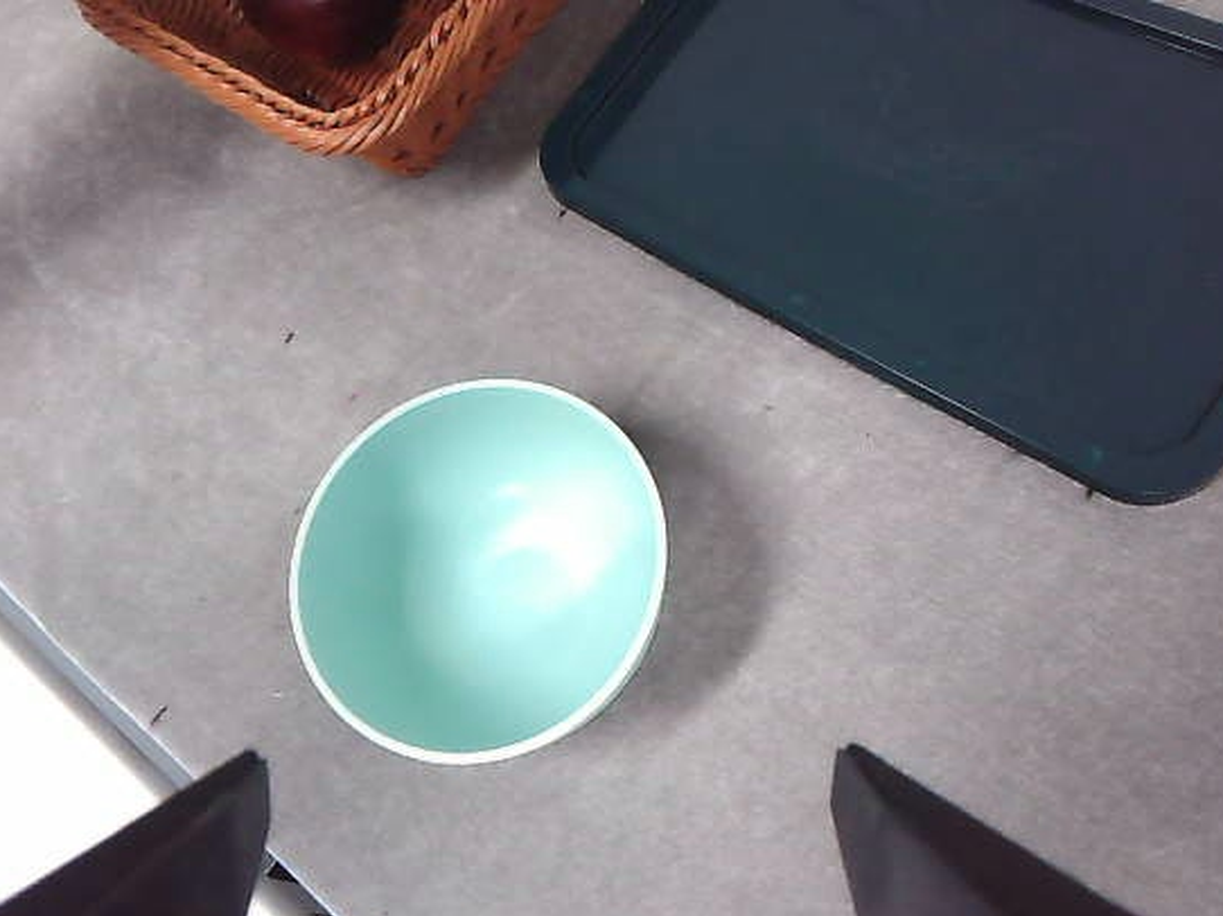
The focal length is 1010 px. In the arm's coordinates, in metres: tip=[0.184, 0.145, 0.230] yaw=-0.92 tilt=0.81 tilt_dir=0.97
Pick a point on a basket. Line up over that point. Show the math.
Basket: pixel (393, 111)
Spot straight below the gripper: (758, 885)
Offset right in the image ≈ -0.101 m
Offset up in the image ≈ 0.254 m
Image right, in the arm's axes = (cos(yaw), sin(yaw)) = (cos(-0.92), sin(-0.92)) = (0.606, -0.796)
Image up, in the arm's axes = (-sin(yaw), cos(yaw)) = (0.796, 0.606)
Move = offset right × image right + offset up × image up = -0.101 × (0.606, -0.796) + 0.254 × (0.796, 0.606) = (0.141, 0.234) m
New position = tip + move = (0.184, 0.145) + (0.141, 0.234) = (0.325, 0.379) m
Distance to move = √(0.141² + 0.234²) = 0.273 m
Already lined up (within 0.02 m)? 0.273 ≥ 0.02, so no
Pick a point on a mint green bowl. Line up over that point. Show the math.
Mint green bowl: pixel (479, 558)
Spot straight below the gripper: (758, 885)
Offset right in the image ≈ -0.089 m
Offset up in the image ≈ 0.111 m
Image right, in the arm's axes = (cos(yaw), sin(yaw)) = (cos(-0.92), sin(-0.92)) = (0.606, -0.796)
Image up, in the arm's axes = (-sin(yaw), cos(yaw)) = (0.796, 0.606)
Move = offset right × image right + offset up × image up = -0.089 × (0.606, -0.796) + 0.111 × (0.796, 0.606) = (0.034, 0.138) m
New position = tip + move = (0.184, 0.145) + (0.034, 0.138) = (0.218, 0.283) m
Distance to move = √(0.034² + 0.138²) = 0.142 m
Already lined up (within 0.02 m)? 0.142 ≥ 0.02, so no
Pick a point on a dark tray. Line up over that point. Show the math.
Dark tray: pixel (991, 197)
Spot straight below the gripper: (758, 885)
Offset right in the image ≈ 0.095 m
Offset up in the image ≈ 0.224 m
Image right, in the arm's axes = (cos(yaw), sin(yaw)) = (cos(-0.92), sin(-0.92)) = (0.606, -0.796)
Image up, in the arm's axes = (-sin(yaw), cos(yaw)) = (0.796, 0.606)
Move = offset right × image right + offset up × image up = 0.095 × (0.606, -0.796) + 0.224 × (0.796, 0.606) = (0.236, 0.060) m
New position = tip + move = (0.184, 0.145) + (0.236, 0.060) = (0.420, 0.205) m
Distance to move = √(0.236² + 0.060²) = 0.244 m
Already lined up (within 0.02 m)? 0.244 ≥ 0.02, so no
